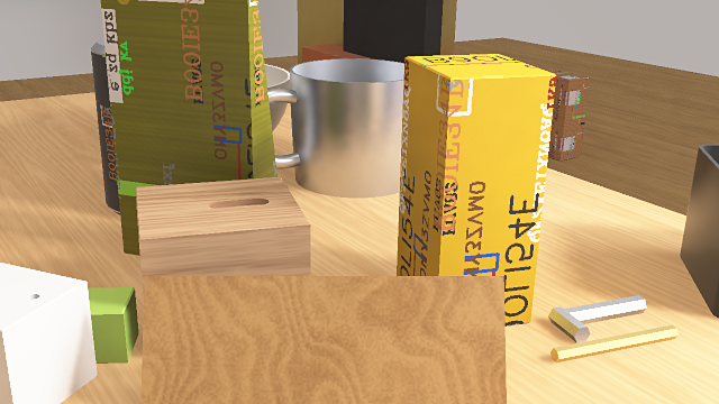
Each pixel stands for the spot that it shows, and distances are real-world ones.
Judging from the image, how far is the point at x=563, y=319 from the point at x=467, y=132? 106 mm.
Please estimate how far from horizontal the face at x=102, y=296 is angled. 0°.
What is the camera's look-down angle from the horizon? 20°.
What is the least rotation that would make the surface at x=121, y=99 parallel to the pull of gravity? 0°.
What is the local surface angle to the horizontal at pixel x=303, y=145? 87°.
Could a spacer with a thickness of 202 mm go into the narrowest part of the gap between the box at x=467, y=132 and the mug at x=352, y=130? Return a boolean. False
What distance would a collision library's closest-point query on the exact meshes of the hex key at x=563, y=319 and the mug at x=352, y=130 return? 197 mm.
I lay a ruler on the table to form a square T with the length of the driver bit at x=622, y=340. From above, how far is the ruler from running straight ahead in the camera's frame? 20°.
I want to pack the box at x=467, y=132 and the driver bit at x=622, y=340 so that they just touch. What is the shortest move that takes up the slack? 30 mm.
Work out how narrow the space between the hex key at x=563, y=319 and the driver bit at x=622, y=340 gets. 6 mm.
